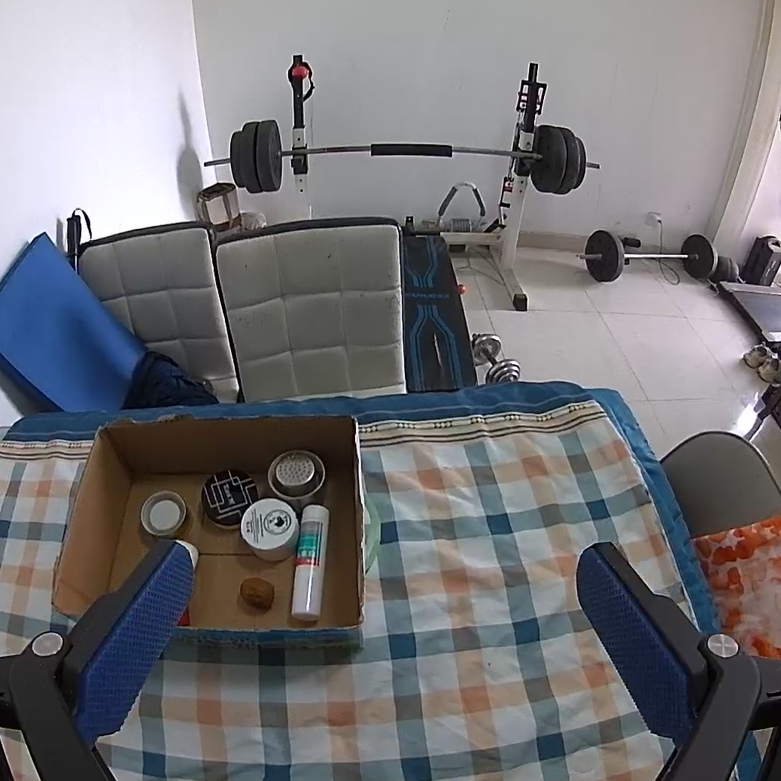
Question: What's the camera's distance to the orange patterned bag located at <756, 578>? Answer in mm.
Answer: 423

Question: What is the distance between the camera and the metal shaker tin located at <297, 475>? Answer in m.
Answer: 0.527

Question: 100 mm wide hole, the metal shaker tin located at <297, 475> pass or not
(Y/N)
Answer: Y.

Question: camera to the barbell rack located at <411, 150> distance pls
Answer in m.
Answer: 1.648

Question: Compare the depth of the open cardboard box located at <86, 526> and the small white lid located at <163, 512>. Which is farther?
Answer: small white lid

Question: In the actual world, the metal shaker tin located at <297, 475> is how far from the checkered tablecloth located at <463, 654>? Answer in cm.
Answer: 27.4

